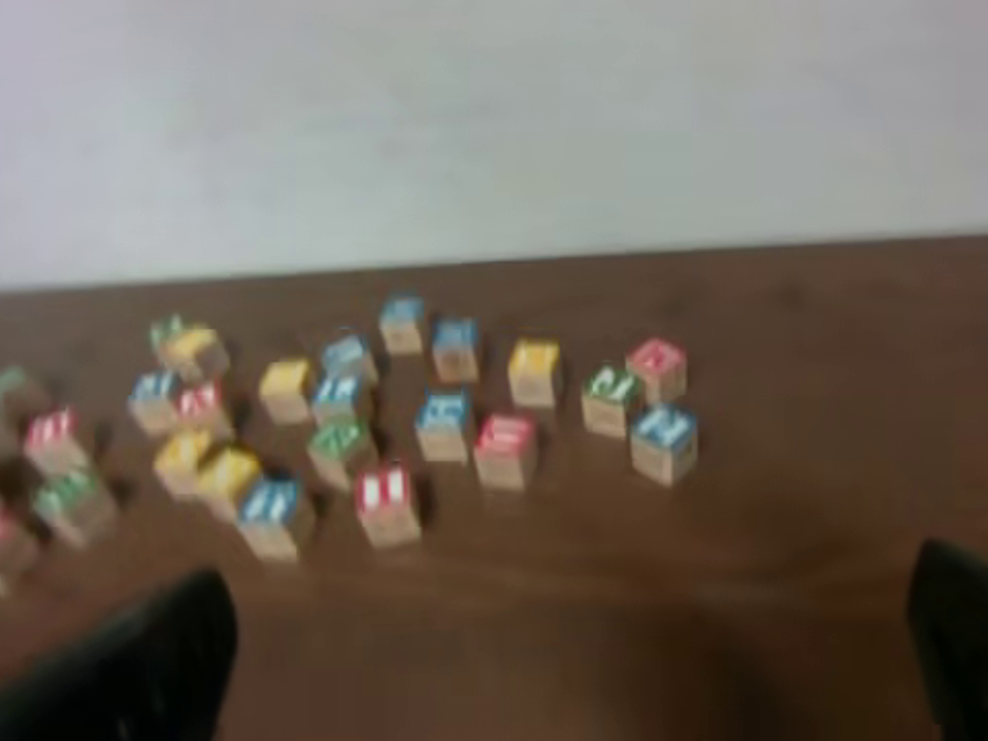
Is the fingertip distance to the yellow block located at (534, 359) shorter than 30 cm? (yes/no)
no

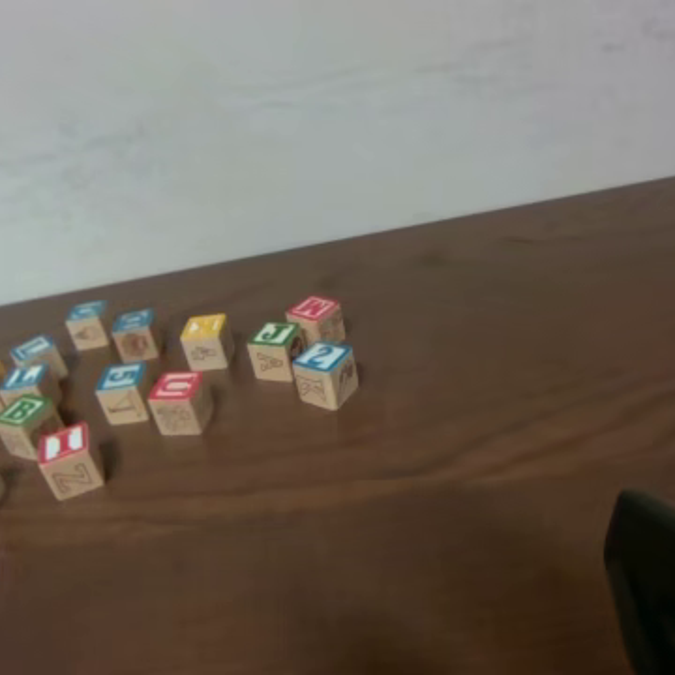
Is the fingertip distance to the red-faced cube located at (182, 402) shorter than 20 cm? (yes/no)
no

